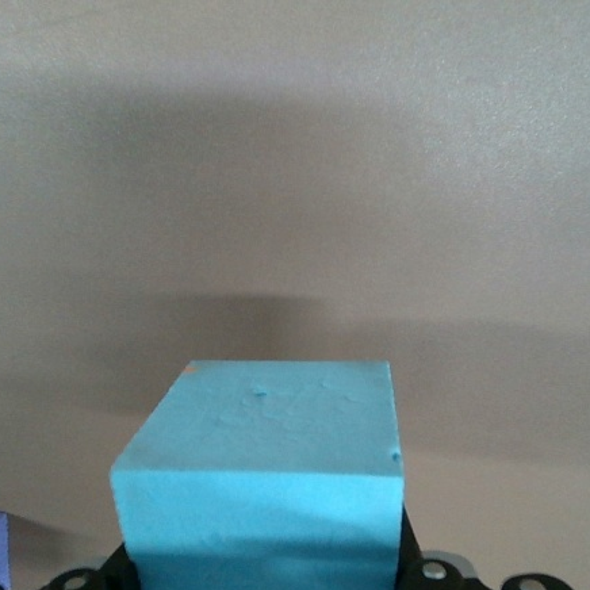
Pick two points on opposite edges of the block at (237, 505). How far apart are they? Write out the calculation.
Physical span: about 6.0 cm
Opposite edges: (117, 505), (402, 505)
Apparent span = 402 - 117 = 285 px
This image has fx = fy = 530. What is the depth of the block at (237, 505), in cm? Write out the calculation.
Distance from the camera = focal length * physical span / apparent span = 530 * 6.0 / 285 = 11.2 cm
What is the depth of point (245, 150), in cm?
21.3
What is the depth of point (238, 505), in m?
0.11
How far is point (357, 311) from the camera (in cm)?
23.5
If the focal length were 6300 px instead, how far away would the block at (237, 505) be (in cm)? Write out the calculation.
Distance from the camera = focal length * physical span / apparent span = 6300 * 6.0 / 285 = 132.6 cm
